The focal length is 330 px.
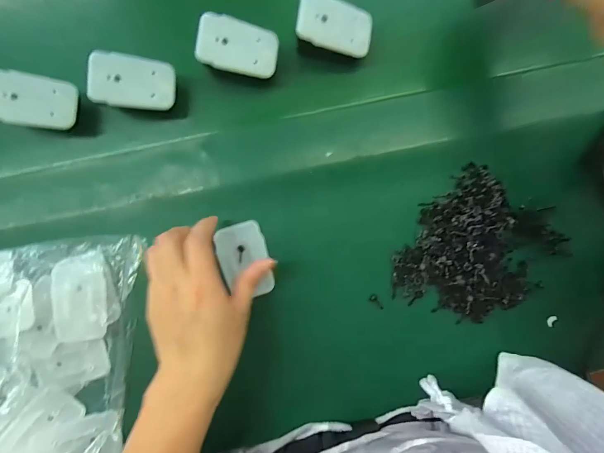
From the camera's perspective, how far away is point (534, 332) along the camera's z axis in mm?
319

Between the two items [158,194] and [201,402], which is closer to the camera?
[201,402]

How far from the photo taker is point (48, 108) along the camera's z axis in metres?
0.282

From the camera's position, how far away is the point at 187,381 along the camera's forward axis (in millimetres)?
232

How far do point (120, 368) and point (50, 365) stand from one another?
6.4 centimetres

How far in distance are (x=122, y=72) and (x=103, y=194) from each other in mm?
110

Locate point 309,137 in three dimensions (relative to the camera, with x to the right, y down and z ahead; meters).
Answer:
(0.010, -0.118, 0.431)

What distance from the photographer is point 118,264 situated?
11.94 inches

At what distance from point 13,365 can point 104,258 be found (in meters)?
0.127

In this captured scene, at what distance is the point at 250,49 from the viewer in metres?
0.288

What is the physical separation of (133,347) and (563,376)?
365mm

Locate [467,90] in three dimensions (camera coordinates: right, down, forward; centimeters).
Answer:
(20.2, -16.5, 39.6)

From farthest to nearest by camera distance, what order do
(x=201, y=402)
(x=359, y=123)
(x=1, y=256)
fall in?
1. (x=359, y=123)
2. (x=1, y=256)
3. (x=201, y=402)

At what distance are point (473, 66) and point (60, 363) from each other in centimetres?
53.9

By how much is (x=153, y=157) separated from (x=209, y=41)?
11.4 centimetres

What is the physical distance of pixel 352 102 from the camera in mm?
435

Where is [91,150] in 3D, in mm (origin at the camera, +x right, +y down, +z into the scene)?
(-208, -75, 322)

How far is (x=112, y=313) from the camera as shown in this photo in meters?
0.297

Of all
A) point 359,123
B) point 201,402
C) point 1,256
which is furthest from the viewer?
point 359,123

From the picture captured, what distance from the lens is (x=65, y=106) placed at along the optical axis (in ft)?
0.937

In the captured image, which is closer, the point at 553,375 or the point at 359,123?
the point at 553,375

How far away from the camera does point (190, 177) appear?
31.1cm

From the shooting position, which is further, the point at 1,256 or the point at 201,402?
the point at 1,256
